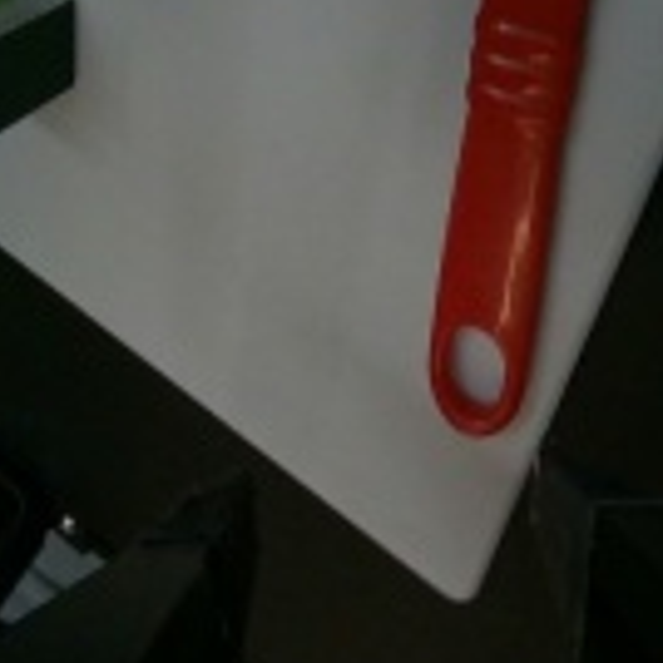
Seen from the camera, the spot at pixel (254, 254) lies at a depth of 18.6cm.
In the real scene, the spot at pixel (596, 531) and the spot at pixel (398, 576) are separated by 11.4cm, point to point.
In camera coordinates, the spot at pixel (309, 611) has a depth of 25.0cm.
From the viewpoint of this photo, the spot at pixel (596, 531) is 11.3cm away.
